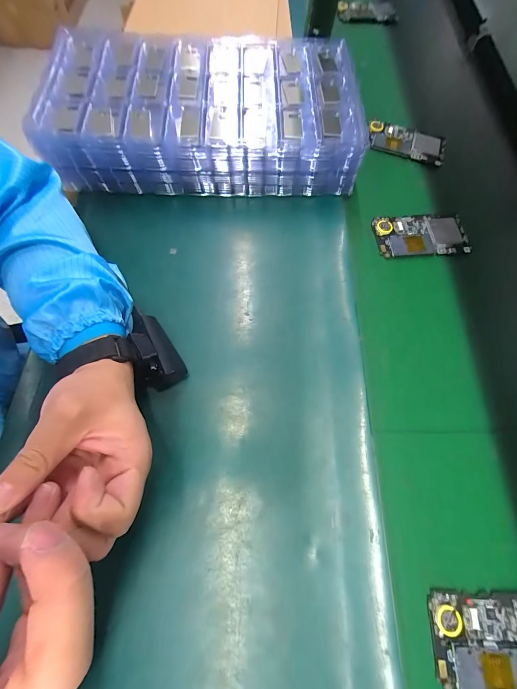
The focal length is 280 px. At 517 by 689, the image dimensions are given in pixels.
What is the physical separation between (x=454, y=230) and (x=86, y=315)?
445 millimetres

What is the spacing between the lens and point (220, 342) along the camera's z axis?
1.024 feet

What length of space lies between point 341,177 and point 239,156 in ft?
0.428

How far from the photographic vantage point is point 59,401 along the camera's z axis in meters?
0.184

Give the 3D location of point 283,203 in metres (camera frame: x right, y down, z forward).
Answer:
(0.035, -0.194, 0.387)

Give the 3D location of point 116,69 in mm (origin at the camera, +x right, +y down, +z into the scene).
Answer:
(-184, -356, 367)

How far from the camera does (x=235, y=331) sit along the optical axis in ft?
1.046

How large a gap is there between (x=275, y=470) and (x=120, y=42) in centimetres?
60.4

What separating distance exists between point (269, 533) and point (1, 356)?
34.4 centimetres

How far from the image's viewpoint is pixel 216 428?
0.285 m

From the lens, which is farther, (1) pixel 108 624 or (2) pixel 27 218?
(2) pixel 27 218

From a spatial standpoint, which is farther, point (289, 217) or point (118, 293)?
point (289, 217)

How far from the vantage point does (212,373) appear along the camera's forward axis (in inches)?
11.75

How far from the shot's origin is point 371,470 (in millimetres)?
266

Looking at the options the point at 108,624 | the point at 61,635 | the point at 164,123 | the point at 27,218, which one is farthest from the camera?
the point at 164,123

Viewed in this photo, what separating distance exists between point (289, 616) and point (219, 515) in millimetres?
95

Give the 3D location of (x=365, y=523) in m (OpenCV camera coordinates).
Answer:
(0.096, 0.160, 0.253)

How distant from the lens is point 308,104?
0.345 meters

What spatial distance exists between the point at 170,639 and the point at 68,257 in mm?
339

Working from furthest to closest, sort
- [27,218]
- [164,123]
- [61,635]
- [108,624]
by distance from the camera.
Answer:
[164,123]
[27,218]
[108,624]
[61,635]

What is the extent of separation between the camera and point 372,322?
0.329m

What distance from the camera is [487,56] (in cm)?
57.3

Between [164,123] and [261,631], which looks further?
[164,123]
